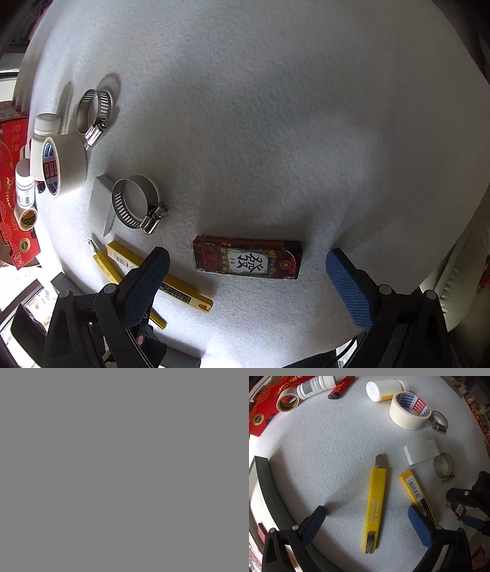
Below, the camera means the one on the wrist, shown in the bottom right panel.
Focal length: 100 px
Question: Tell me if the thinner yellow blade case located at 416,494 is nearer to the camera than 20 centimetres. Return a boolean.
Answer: true

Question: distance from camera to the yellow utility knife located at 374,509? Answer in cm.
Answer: Looks like 10.7 centimetres.

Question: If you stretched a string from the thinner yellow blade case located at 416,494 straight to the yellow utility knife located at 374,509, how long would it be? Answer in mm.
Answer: 57 millimetres or so.

